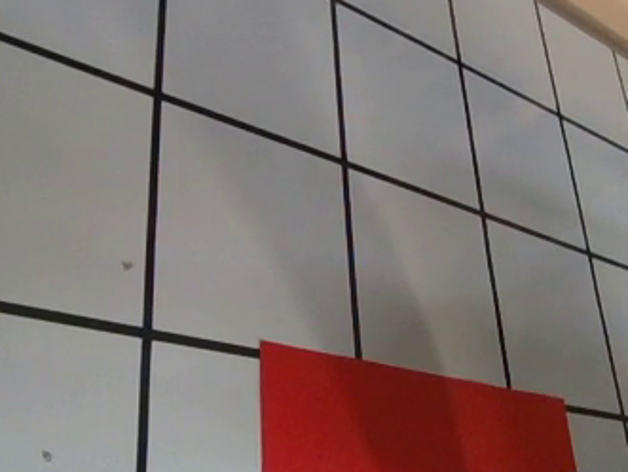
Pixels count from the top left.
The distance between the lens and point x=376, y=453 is 12.1 inches.
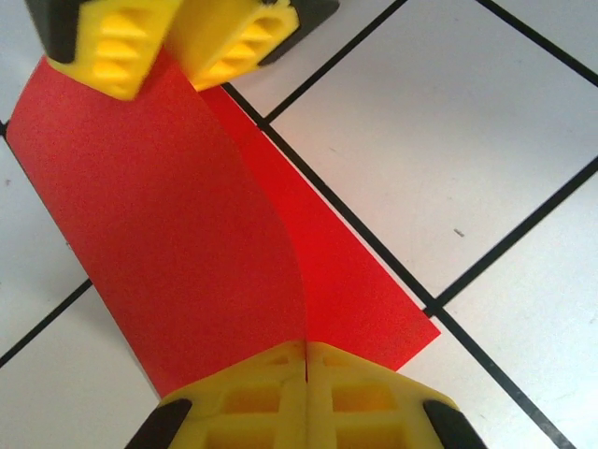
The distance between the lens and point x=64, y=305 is 6.4 inches.
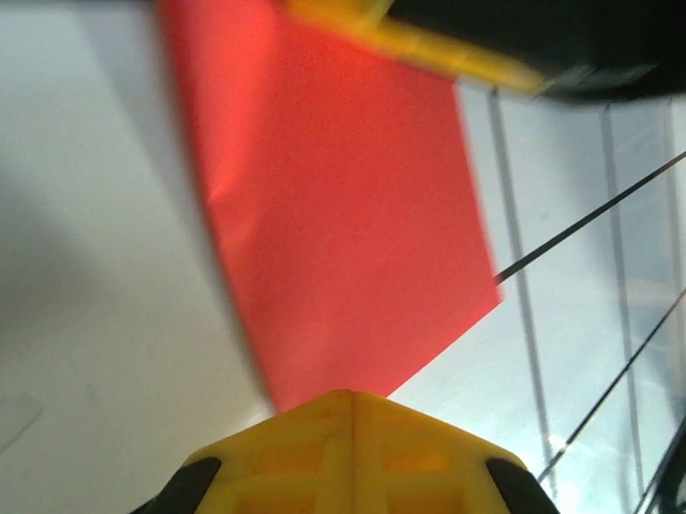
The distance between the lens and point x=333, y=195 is 4.5 inches.
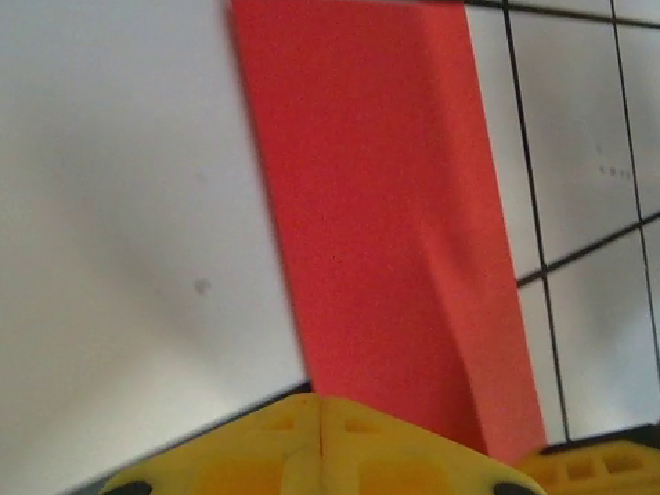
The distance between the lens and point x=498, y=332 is 7.5 inches.
